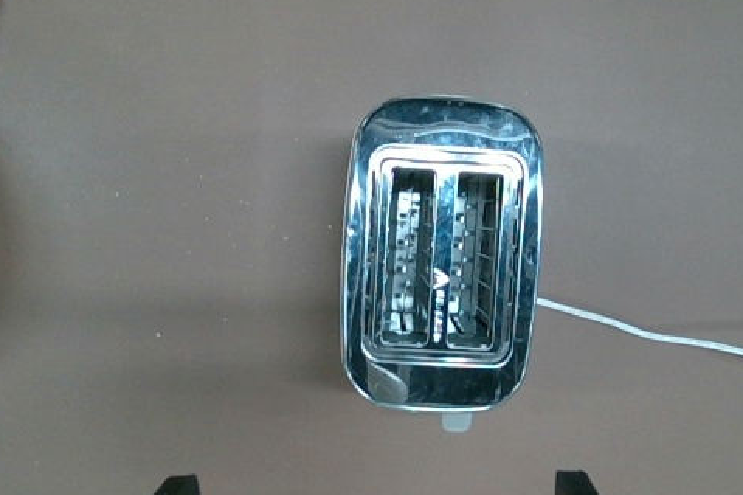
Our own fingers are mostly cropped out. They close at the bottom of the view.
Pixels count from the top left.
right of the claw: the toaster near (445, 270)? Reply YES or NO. YES
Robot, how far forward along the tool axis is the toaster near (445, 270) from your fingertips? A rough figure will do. It's 0.32 m.
